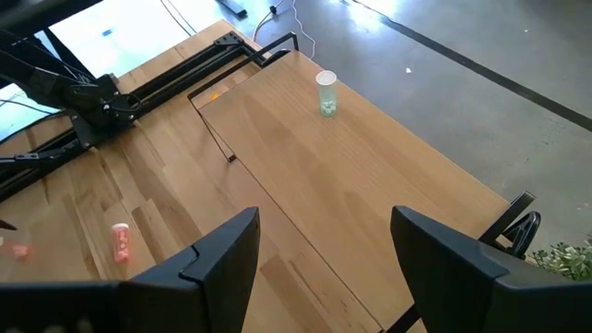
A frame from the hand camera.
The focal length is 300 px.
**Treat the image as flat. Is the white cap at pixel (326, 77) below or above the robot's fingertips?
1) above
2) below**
1)

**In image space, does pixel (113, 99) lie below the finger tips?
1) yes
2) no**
2)

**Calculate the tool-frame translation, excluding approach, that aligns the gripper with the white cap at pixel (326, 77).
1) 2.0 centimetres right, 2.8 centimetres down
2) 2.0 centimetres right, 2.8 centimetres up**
2)

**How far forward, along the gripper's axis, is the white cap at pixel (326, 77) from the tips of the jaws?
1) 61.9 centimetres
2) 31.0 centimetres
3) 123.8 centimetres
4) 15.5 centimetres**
2)

